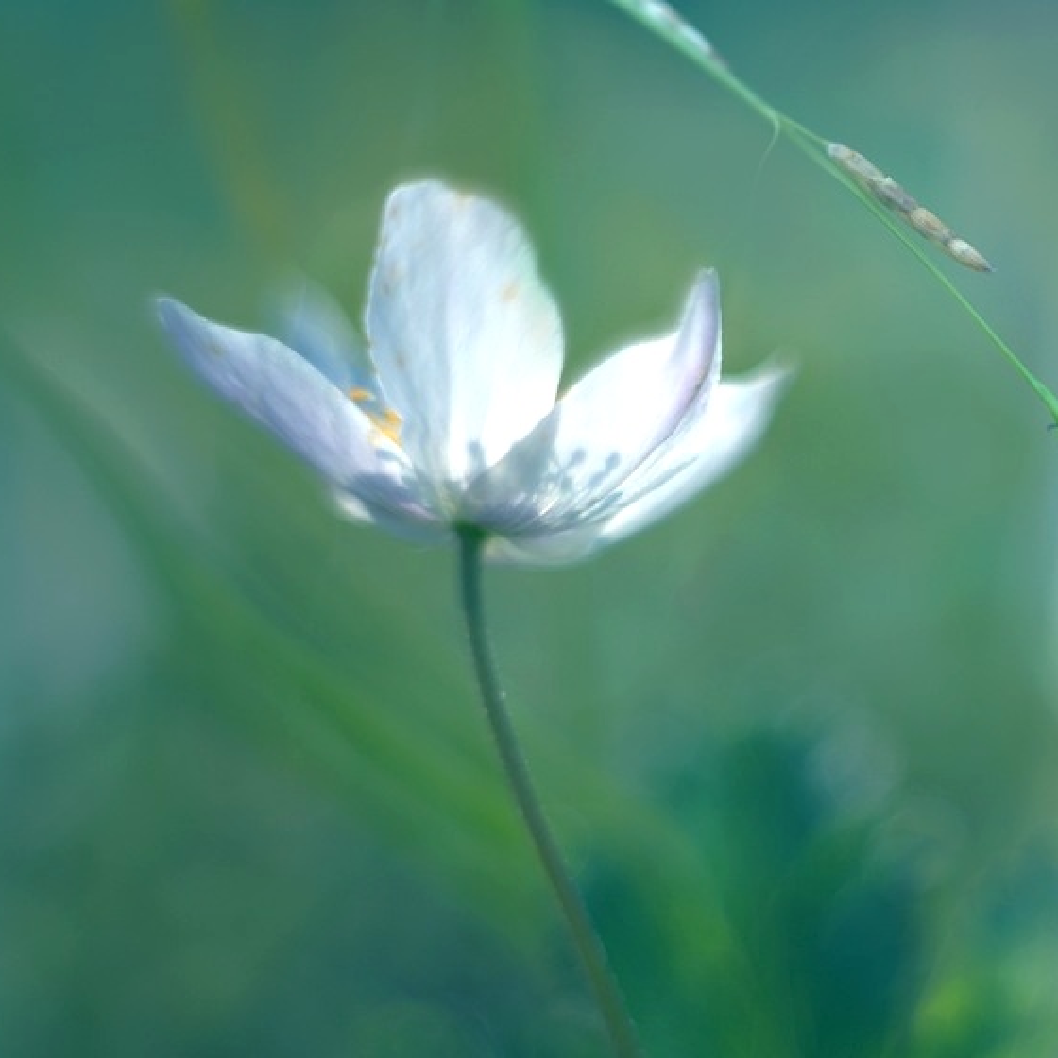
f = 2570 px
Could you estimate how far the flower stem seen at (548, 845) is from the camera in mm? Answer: 125 mm
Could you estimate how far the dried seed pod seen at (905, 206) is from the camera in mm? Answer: 121 mm
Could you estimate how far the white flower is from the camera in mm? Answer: 131 mm
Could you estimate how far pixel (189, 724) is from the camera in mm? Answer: 195 mm
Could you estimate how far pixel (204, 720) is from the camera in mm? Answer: 196 mm
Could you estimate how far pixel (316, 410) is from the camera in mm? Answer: 124 mm
